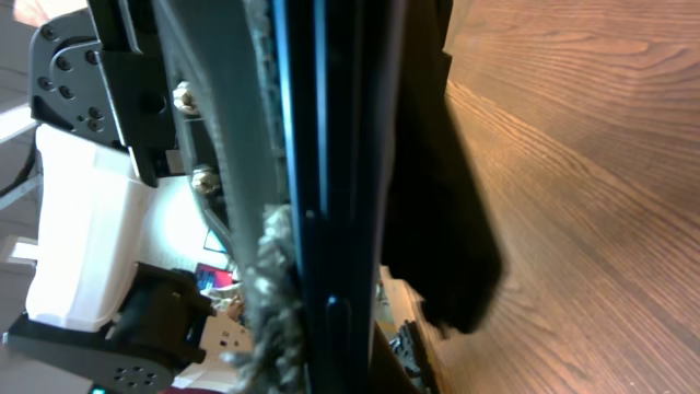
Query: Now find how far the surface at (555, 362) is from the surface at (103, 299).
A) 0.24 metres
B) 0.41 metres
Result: B
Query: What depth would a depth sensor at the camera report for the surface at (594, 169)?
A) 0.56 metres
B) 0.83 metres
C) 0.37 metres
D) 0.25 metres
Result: C
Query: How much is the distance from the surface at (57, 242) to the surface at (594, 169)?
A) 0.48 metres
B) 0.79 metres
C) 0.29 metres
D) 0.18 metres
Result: A
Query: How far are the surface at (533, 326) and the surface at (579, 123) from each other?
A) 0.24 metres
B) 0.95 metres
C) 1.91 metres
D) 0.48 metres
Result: A
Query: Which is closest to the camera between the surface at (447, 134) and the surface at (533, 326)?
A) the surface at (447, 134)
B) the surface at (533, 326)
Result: A
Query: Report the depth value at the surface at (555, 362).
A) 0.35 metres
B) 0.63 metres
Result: A
